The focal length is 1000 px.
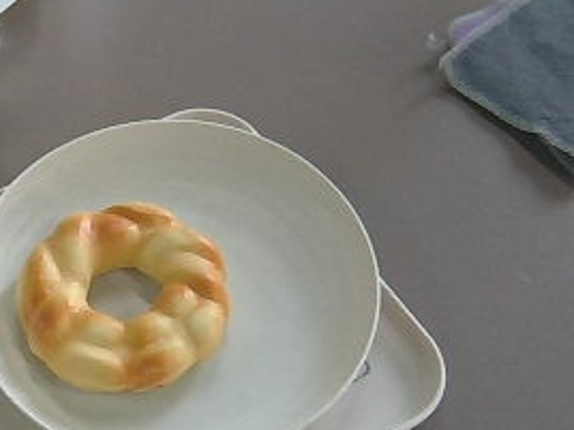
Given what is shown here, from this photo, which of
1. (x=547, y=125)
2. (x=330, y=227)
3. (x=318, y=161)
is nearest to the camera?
(x=330, y=227)

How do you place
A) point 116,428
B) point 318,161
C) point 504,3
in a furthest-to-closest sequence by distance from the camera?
point 504,3, point 318,161, point 116,428

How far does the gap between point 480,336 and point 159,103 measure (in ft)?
0.667

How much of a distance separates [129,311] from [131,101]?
5.08 inches

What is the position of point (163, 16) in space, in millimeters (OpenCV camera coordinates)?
(-71, -114, 579)

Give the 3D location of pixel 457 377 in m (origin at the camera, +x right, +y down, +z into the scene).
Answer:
(0.077, 0.075, 0.469)

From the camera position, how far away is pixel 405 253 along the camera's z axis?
0.505 m

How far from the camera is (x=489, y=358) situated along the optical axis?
1.566 ft

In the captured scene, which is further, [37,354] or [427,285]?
[427,285]

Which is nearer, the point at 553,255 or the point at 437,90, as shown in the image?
the point at 553,255

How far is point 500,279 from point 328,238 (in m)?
0.086

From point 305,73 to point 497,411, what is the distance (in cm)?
21.5

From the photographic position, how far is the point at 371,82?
0.570 metres

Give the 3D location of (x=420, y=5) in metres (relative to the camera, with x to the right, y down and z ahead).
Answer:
(0.075, -0.120, 0.606)

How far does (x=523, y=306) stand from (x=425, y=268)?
4.9 centimetres

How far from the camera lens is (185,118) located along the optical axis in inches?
20.64

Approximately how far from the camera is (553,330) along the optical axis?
0.491 metres

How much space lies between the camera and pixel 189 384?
1.454ft

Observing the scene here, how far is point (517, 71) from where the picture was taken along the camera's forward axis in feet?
1.891

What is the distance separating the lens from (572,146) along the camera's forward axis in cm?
56.1

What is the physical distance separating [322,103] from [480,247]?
116 mm

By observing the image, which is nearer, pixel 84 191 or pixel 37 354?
pixel 37 354

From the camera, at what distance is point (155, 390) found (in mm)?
438
